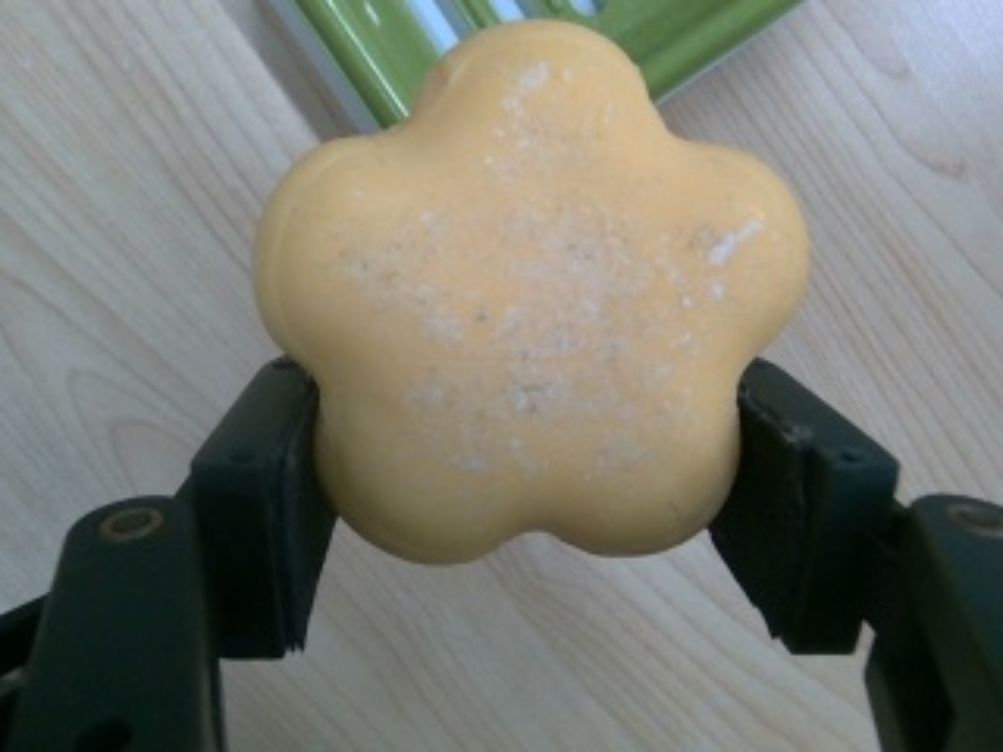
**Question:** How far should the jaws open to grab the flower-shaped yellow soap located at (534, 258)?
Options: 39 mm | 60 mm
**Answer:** 60 mm

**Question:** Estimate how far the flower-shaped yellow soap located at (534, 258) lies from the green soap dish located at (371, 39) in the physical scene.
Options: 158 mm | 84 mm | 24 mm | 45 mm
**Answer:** 84 mm

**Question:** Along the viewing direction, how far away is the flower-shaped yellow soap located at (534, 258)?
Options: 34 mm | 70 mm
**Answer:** 70 mm

